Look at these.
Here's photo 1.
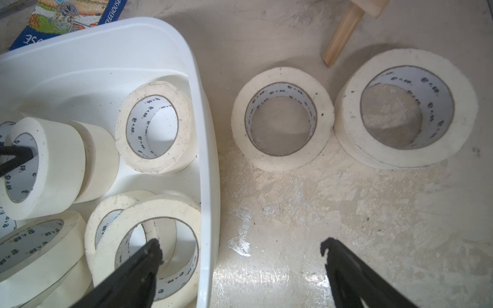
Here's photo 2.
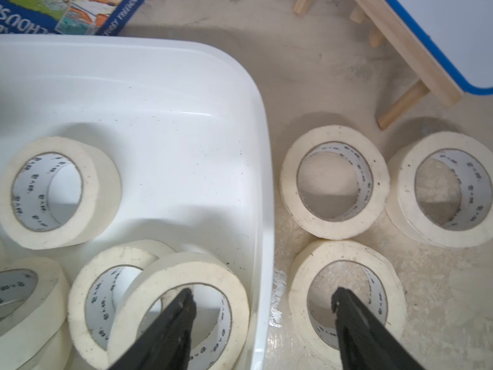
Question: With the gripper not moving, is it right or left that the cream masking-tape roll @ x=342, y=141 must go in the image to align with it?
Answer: left

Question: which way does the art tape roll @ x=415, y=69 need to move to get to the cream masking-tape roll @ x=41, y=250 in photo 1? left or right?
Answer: left

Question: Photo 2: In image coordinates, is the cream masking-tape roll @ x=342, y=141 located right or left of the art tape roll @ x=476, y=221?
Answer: left

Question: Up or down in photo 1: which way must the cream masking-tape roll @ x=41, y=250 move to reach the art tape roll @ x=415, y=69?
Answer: up

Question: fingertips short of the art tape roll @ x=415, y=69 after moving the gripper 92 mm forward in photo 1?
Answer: yes

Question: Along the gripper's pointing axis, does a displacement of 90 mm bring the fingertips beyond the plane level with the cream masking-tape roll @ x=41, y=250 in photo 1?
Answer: yes

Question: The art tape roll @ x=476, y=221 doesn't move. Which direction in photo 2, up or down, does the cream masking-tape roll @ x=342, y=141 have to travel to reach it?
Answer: down

